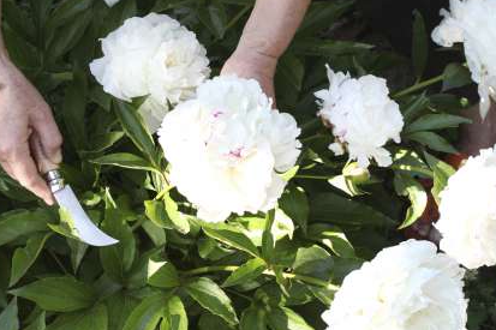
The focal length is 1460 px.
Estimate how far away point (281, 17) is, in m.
1.656
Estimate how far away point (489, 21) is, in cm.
173.7
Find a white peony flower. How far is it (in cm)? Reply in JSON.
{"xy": [396, 322], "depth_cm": 154.6}
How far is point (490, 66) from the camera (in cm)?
172.2
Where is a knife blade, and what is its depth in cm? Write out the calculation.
Position in the image: (76, 213)
Opposite edges: (46, 173), (100, 245)
Size in pixels = √((100 - 46)² + (245 - 173)²) = 90 px
Actual size ≈ 10.5 cm
Depth = focal length × actual size / size in pixels = 1460 × 10.5 / 90 = 170.3 cm
